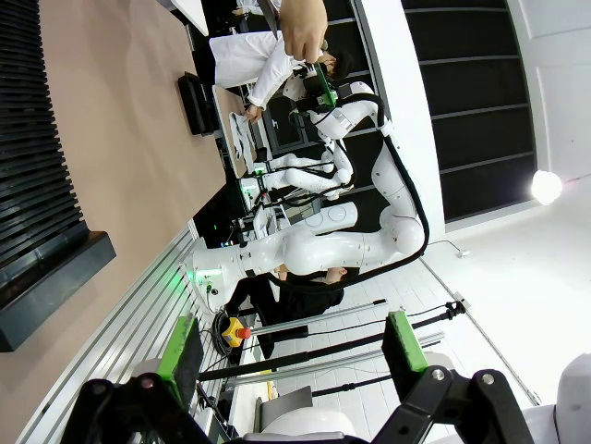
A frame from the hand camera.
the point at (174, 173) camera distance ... 67 cm
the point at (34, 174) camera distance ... 24 cm
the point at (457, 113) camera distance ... 476 cm
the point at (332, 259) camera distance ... 101 cm
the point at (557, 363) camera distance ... 228 cm
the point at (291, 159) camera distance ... 289 cm
